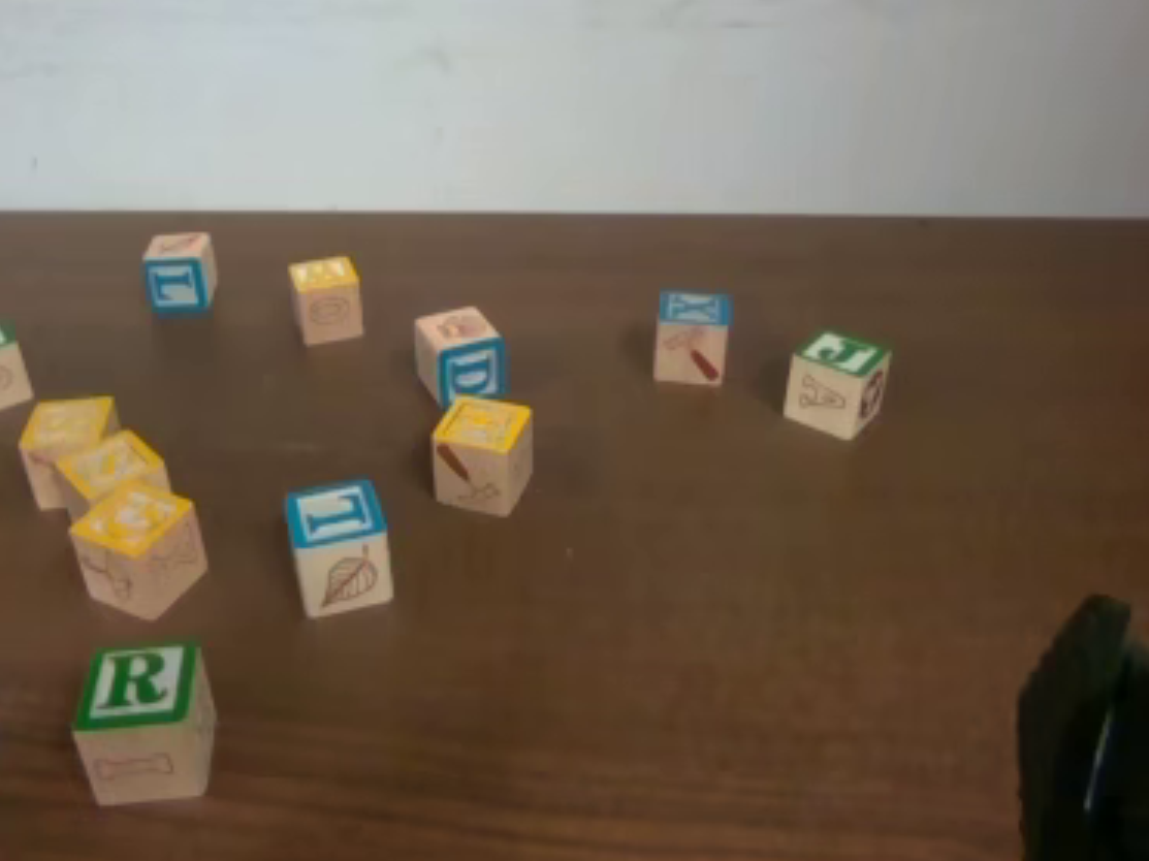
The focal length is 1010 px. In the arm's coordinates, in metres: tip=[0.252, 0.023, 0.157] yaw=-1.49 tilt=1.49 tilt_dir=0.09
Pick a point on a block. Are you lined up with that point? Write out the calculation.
Block: pixel (147, 723)
Spot straight below the gripper: below the image
Error right in the image ≈ -0.090 m
Error up in the image ≈ 0.116 m
Image right, in the arm's axes = (cos(yaw), sin(yaw)) = (cos(-1.49), sin(-1.49)) = (0.081, -0.997)
Image up, in the arm's axes = (-sin(yaw), cos(yaw)) = (0.997, 0.081)
Move = error right × image right + error up × image up = -0.090 × (0.081, -0.997) + 0.116 × (0.997, 0.081) = (0.108, 0.099) m
Goal = tip + move = (0.252, 0.023) + (0.108, 0.099) = (0.360, 0.122) m
Length of the move = √(0.108² + 0.099²) = 0.147 m
Lined up (within 0.02 m)? 0.147 ≥ 0.02, so no
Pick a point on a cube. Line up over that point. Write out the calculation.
Cube: pixel (837, 388)
Spot straight below the gripper: below the image
Error right in the image ≈ 0.148 m
Error up in the image ≈ 0.286 m
Image right, in the arm's axes = (cos(yaw), sin(yaw)) = (cos(-1.49), sin(-1.49)) = (0.081, -0.997)
Image up, in the arm's axes = (-sin(yaw), cos(yaw)) = (0.997, 0.081)
Move = error right × image right + error up × image up = 0.148 × (0.081, -0.997) + 0.286 × (0.997, 0.081) = (0.297, -0.124) m
Goal = tip + move = (0.252, 0.023) + (0.297, -0.124) = (0.549, -0.101) m
Length of the move = √(0.297² + (-0.124)²) = 0.322 m
Lined up before the move (within 0.02 m)? 0.322 ≥ 0.02, so no
